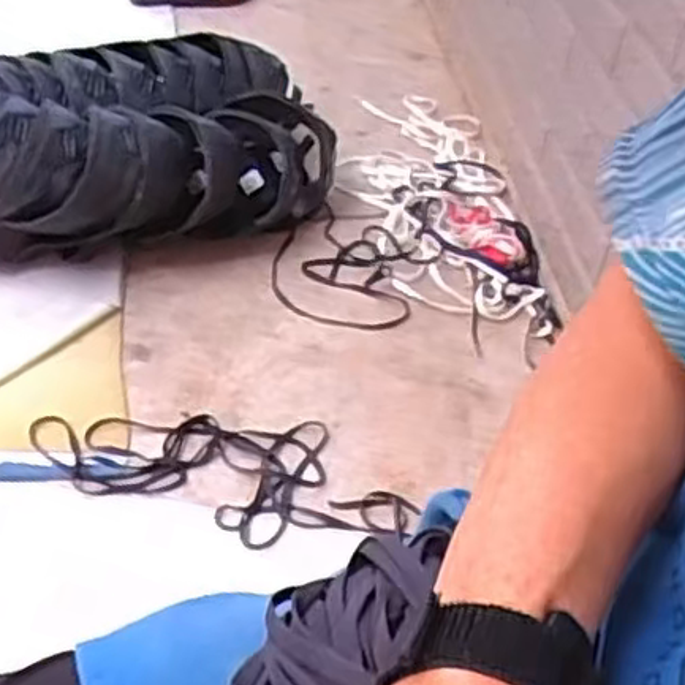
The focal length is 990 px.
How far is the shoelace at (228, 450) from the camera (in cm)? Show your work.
Endpoints: (30, 426), (420, 512)
Real size ≈ 39.0 cm
Apparent size = √((420 − 30)² + (512 − 426)²) = 399 px
Distance from the camera = focal length × real size / apparent size = 990 × 39.0 / 399 = 96.8 cm
